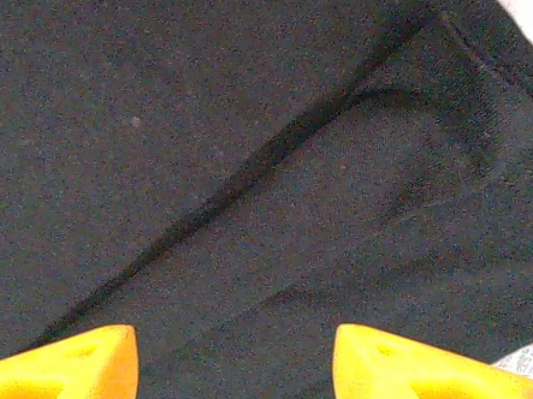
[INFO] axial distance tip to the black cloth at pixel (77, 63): 0.095 m.
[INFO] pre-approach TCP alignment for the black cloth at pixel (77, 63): Left: 0.055 m; up: 0.035 m.
